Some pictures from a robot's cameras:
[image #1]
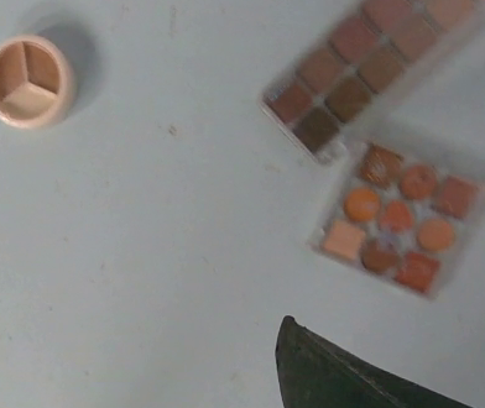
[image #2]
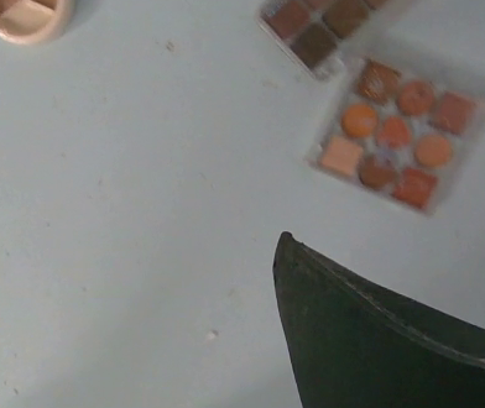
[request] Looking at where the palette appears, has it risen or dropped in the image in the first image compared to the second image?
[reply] dropped
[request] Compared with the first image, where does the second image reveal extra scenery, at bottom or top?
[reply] bottom
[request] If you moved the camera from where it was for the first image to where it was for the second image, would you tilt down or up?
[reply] down
